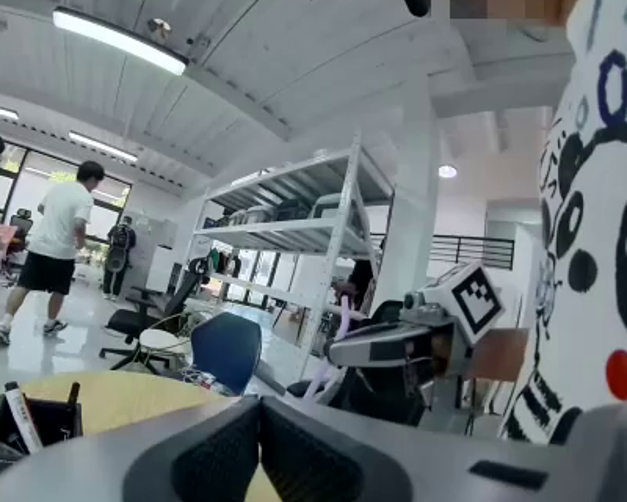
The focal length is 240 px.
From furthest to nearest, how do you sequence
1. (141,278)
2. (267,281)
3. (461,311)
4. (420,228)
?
(267,281) → (141,278) → (420,228) → (461,311)

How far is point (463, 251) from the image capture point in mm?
6800

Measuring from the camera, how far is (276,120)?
8.642 feet

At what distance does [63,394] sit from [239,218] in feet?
6.642

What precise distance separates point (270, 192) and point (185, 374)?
1.663 metres

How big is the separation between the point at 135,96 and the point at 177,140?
1.060 m

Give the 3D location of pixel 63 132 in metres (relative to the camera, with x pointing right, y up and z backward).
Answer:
(-4.609, 2.567, -2.821)

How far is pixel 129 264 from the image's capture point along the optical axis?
13.228ft

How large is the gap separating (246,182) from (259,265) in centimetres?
596.8

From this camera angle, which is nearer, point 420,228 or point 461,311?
point 461,311

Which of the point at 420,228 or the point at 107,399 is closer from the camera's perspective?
the point at 107,399

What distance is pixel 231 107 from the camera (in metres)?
2.260

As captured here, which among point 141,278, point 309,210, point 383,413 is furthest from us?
point 141,278

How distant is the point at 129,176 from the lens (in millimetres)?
4151

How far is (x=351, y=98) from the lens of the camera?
7.256 feet

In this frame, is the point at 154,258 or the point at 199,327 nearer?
the point at 199,327

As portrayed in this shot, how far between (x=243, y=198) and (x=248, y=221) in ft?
1.640

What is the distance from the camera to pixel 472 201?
6967 millimetres

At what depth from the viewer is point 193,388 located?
490mm

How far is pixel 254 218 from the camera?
1985 mm

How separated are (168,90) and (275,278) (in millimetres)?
6688

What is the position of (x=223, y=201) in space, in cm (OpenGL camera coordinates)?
(-102.0, 59.5, -260.1)

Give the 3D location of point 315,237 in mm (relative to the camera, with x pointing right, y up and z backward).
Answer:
(18, 94, -1682)
